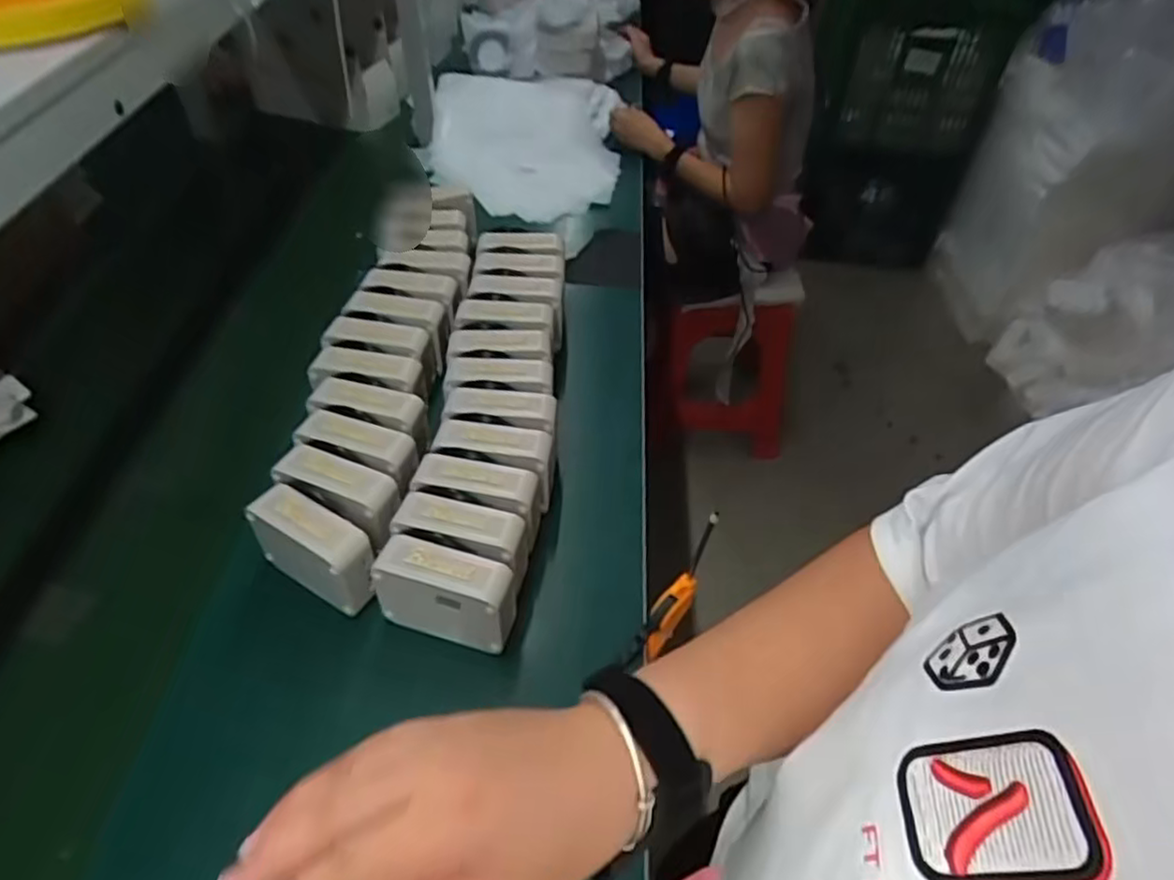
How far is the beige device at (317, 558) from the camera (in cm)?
70.2
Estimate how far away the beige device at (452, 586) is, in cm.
67.7
